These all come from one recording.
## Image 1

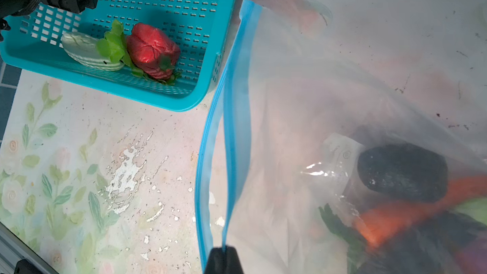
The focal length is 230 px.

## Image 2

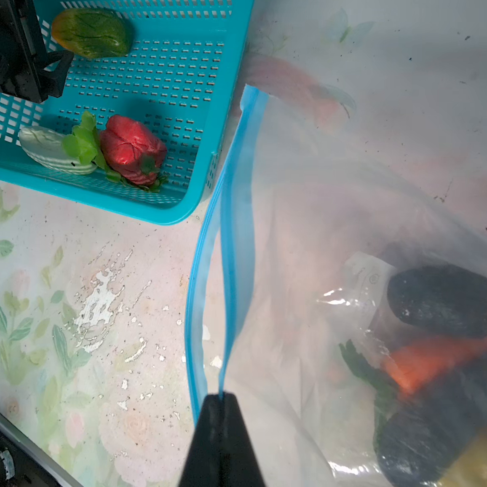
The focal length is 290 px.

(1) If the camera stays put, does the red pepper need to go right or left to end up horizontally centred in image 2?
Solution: right
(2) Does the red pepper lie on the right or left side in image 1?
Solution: left
